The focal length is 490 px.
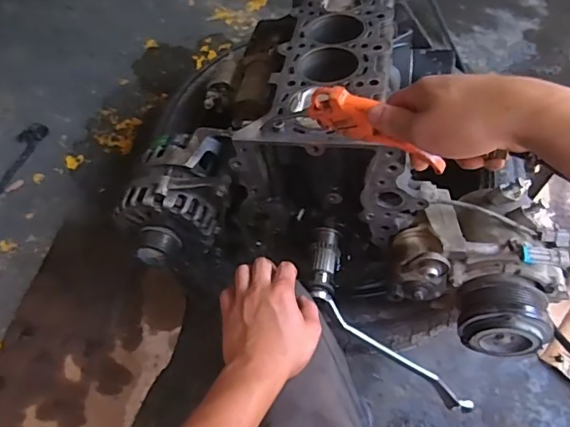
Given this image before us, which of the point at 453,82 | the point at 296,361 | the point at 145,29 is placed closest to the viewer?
the point at 453,82

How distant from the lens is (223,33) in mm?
1162

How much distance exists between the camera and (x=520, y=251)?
0.549 meters

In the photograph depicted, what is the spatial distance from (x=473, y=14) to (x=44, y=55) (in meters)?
1.033

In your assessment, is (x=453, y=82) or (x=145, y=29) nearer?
(x=453, y=82)

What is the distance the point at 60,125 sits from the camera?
101.3cm

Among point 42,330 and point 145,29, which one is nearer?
point 42,330

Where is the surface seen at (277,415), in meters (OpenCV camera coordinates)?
(-0.006, 0.189, 0.469)

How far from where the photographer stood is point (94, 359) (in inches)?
31.51

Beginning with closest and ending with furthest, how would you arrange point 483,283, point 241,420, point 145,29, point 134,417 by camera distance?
point 241,420 < point 483,283 < point 134,417 < point 145,29

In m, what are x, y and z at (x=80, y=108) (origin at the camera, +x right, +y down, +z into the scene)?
(-0.424, -0.221, 1.041)

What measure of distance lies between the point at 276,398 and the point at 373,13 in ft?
1.689

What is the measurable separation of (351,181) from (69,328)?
0.535 meters

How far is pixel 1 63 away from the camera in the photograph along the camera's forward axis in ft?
3.598

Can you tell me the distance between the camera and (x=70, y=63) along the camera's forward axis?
3.626 feet

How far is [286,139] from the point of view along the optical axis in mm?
540

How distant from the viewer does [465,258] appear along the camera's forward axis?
59.0 centimetres

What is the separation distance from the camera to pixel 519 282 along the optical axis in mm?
571

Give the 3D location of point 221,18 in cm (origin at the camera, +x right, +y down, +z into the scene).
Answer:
(-15.1, -47.5, 119.1)

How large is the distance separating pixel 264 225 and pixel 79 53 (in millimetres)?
738

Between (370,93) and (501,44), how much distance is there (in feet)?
2.636

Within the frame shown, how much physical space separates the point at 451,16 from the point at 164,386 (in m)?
1.076

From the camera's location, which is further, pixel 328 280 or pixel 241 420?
pixel 328 280
